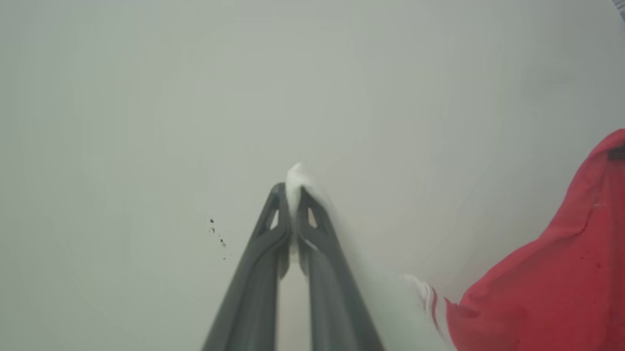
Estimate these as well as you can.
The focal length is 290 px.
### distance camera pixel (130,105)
Pixel (130,105) has a depth from the camera of 0.389 m.

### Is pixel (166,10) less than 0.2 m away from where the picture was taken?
nope

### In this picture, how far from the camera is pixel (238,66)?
Seen from the camera, pixel (238,66) lies at a depth of 0.396 m.

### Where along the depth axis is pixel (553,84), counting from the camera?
The photo places pixel (553,84) at a depth of 0.398 m.

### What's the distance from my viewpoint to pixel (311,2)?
Looking through the camera, pixel (311,2) is about 0.412 m away.

